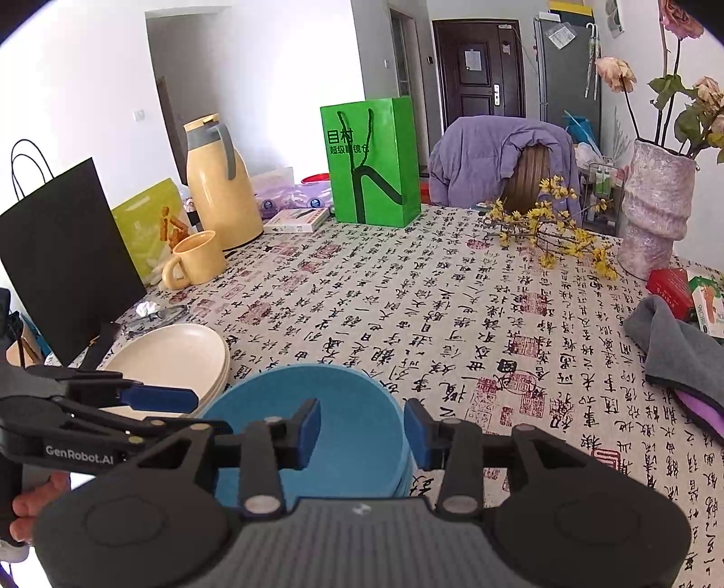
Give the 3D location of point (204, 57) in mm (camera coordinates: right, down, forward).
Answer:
(-1800, -3061, 2570)

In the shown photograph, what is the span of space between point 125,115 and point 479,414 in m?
3.109

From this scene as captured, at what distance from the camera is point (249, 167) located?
3.402 meters

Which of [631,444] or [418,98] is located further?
[418,98]

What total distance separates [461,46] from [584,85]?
2.367 metres

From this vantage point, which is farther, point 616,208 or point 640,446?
point 616,208

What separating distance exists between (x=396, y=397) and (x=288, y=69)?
3307mm

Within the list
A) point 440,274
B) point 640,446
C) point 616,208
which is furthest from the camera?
point 616,208

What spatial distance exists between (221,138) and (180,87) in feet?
13.343

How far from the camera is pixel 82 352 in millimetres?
497

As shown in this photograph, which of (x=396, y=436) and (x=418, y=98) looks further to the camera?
(x=418, y=98)

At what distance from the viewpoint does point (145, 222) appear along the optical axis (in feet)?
2.044

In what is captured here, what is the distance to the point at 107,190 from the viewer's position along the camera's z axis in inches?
76.73

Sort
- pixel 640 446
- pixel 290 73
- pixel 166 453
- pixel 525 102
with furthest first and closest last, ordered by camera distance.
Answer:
1. pixel 525 102
2. pixel 290 73
3. pixel 640 446
4. pixel 166 453

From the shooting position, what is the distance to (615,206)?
153.5 cm

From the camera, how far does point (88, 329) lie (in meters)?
0.506

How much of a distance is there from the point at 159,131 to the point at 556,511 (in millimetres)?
3264

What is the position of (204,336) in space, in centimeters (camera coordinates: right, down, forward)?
(-21.9, 1.2, 42.9)

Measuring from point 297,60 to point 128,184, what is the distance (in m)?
1.854

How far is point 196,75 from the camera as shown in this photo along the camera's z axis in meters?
2.760

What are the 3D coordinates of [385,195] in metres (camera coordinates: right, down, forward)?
(0.045, -0.269, 0.650)

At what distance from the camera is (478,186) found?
110.8 centimetres

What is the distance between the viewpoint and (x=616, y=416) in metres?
0.274
